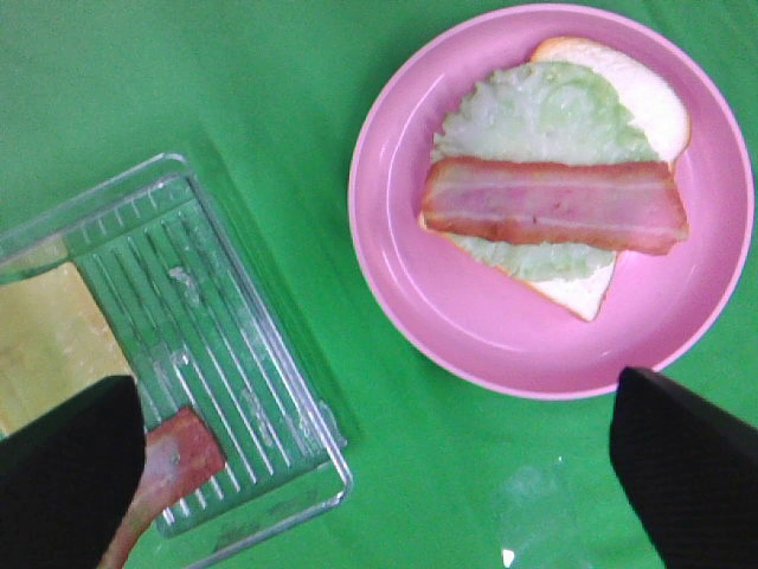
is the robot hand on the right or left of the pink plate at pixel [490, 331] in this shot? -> Left
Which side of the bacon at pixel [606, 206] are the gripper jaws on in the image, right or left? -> Left
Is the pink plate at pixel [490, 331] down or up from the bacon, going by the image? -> Down
